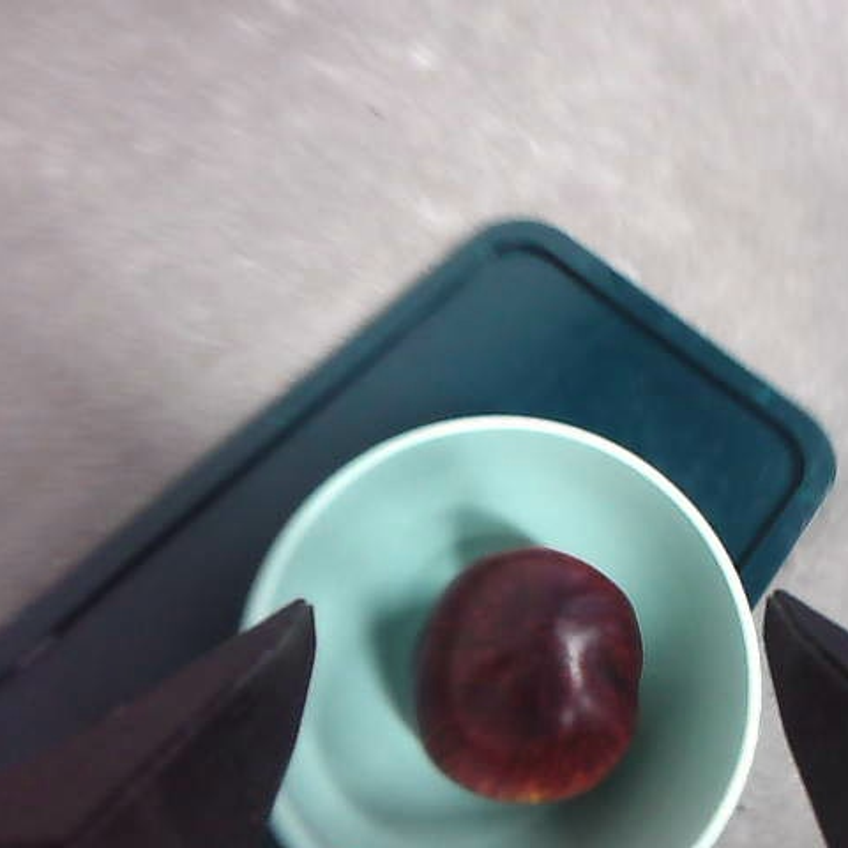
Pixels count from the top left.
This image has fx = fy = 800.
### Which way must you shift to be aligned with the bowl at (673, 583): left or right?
Right

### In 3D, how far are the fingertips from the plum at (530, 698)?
0.075 metres

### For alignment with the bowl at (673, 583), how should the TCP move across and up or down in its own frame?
Right 0.035 metres; down 0.049 metres

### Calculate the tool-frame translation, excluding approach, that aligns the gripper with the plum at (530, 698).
Left 0.004 metres; down 0.056 metres

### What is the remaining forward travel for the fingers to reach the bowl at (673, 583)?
0.089 metres

